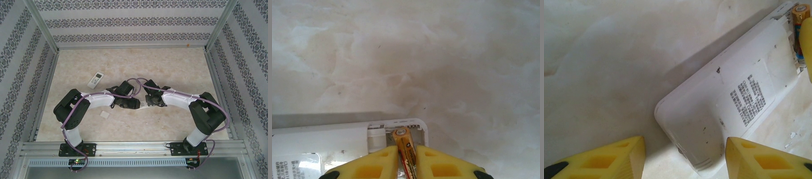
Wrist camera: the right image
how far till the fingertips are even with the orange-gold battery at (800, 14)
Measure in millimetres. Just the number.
50
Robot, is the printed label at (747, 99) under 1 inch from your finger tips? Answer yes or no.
no
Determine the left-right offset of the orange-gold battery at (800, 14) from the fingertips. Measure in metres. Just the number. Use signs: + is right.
0.073
